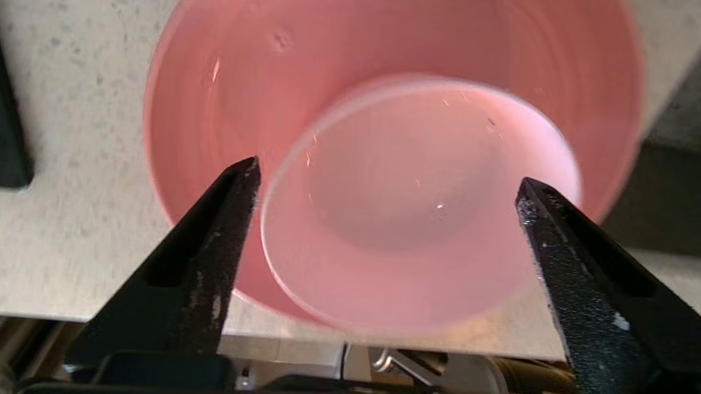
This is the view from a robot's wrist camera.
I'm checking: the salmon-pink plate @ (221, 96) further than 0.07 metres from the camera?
Yes

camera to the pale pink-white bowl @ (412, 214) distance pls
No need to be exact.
0.19 metres

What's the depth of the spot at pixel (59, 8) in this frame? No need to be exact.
0.15 metres

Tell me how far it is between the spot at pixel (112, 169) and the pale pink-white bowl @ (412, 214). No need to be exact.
0.15 metres

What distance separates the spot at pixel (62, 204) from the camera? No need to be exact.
0.19 metres

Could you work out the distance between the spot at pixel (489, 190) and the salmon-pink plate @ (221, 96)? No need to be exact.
0.13 metres

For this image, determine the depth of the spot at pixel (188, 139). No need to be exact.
0.17 metres

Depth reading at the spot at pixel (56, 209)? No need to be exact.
0.20 metres

